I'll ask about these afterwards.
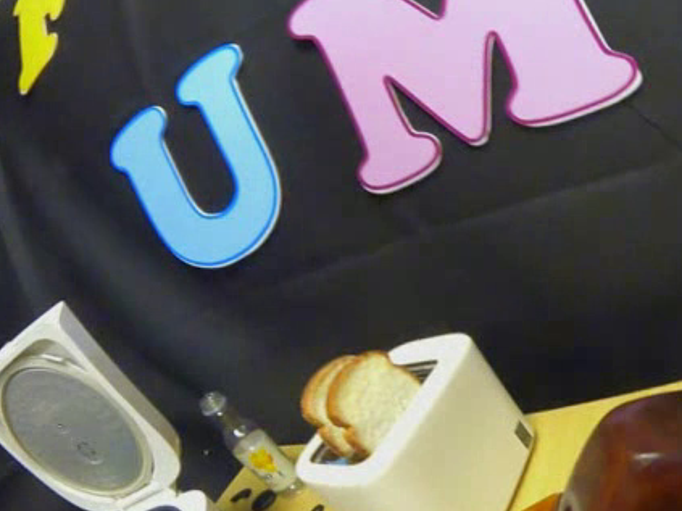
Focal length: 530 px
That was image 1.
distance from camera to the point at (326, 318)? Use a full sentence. The distance from the camera to the point at (326, 318) comes out to 29.8 inches.
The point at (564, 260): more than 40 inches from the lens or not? no
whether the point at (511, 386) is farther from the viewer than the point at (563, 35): yes
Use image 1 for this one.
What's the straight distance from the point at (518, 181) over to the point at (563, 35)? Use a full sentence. Going straight from the point at (518, 181) to the point at (563, 35) covers 7.6 inches.
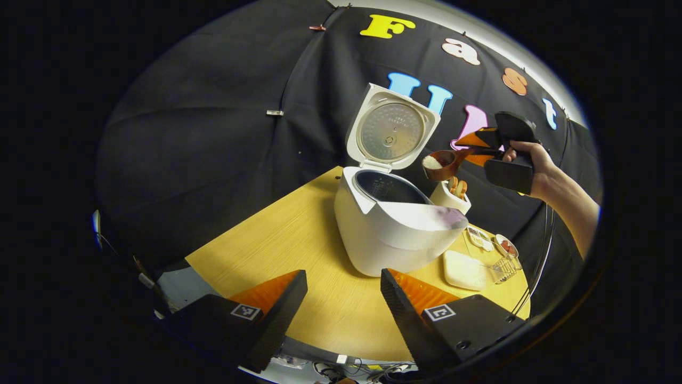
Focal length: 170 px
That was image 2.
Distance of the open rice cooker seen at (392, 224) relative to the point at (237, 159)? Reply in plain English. Straight-line distance, the point at (237, 159) to the open rice cooker seen at (392, 224): 30.6 inches.
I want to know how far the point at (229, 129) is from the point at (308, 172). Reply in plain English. Straight-line distance, the point at (229, 129) to the point at (308, 172): 19.9 inches.
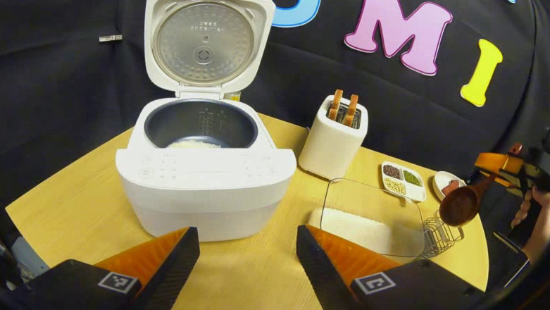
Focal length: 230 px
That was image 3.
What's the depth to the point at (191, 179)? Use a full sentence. From the lens, the point at (191, 179) is about 8.8 inches away.
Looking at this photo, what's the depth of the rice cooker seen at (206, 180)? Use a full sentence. The image puts the rice cooker seen at (206, 180) at a depth of 9.0 inches.
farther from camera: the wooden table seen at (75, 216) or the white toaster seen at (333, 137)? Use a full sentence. When the wooden table seen at (75, 216) and the white toaster seen at (333, 137) are compared by camera distance, the farther is the white toaster.
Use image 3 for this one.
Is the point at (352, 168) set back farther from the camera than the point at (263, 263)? yes
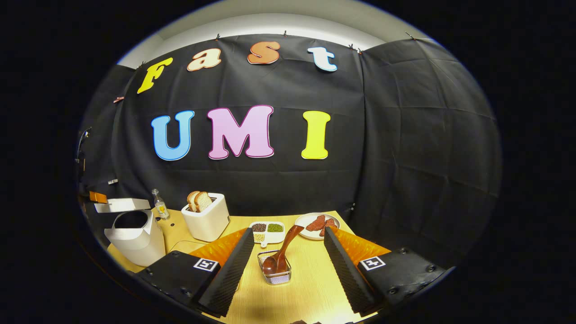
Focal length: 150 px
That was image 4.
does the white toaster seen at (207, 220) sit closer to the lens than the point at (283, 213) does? yes
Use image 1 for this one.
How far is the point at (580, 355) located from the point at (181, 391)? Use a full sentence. A straight line from the point at (580, 355) to the point at (181, 391) would be 29.0 inches long.
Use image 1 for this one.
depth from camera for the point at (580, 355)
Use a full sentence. The distance from the camera to the point at (580, 355) is 23.5 inches.
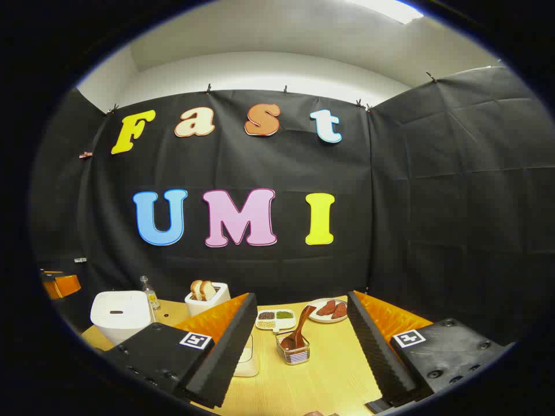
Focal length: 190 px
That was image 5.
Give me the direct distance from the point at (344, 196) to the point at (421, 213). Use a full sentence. The direct distance between the point at (344, 196) and the point at (421, 213) works out to 17.7 inches.
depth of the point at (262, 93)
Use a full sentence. Measured from the camera, the point at (262, 93) is 39.5 inches away.
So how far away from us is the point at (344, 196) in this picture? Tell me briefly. The depth of the point at (344, 196) is 39.5 inches.
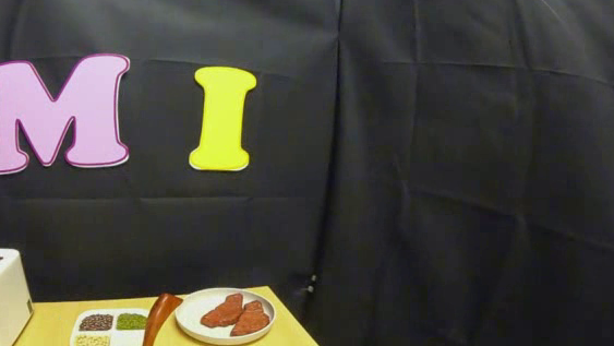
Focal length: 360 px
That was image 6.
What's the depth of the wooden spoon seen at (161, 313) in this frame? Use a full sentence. From the look of it, the wooden spoon seen at (161, 313) is 14.0 inches from the camera.
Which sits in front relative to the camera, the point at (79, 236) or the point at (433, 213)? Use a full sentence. Looking at the point at (79, 236) and the point at (433, 213), the camera sits closer to the point at (79, 236).
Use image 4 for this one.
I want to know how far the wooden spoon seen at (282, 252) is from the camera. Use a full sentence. In camera coordinates, the wooden spoon seen at (282, 252) has a depth of 12.4 inches.
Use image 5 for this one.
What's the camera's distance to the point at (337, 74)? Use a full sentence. From where the picture was taken, the point at (337, 74) is about 49.0 inches away.
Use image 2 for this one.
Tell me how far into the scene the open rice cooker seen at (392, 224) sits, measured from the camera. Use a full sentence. The distance between the lens and the open rice cooker seen at (392, 224) is 9.2 inches.
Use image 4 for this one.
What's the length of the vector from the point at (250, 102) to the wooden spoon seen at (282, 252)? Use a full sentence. distance from the point at (250, 102) to the wooden spoon seen at (282, 252) is roughly 30.2 inches
